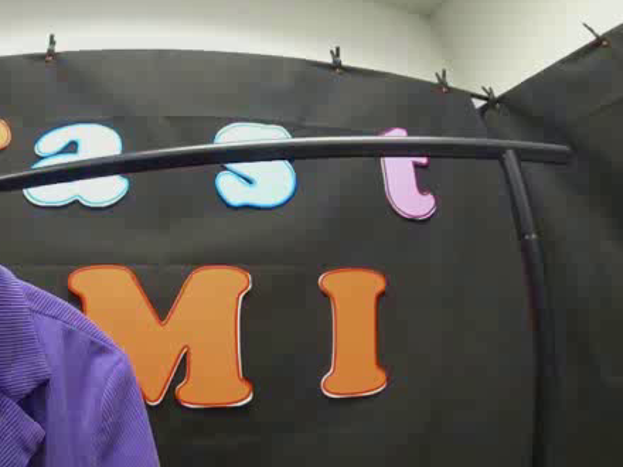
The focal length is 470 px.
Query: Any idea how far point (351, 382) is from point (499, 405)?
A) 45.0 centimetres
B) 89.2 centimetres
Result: A) 45.0 centimetres
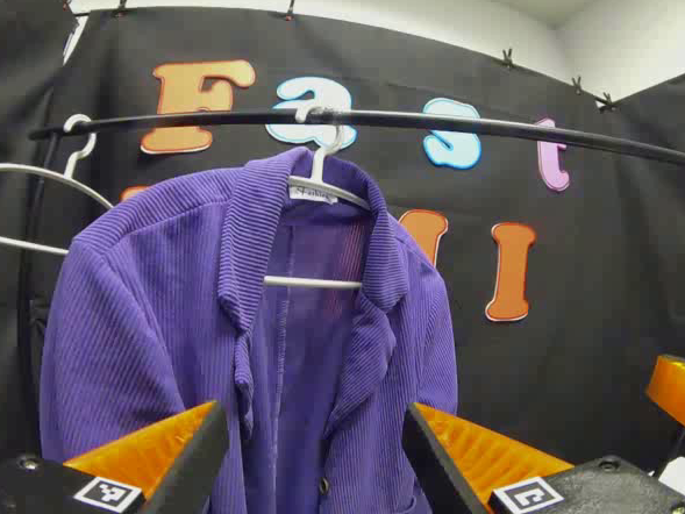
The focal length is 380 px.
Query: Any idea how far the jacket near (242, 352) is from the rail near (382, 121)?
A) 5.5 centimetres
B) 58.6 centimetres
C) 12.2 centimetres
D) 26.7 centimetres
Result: D) 26.7 centimetres
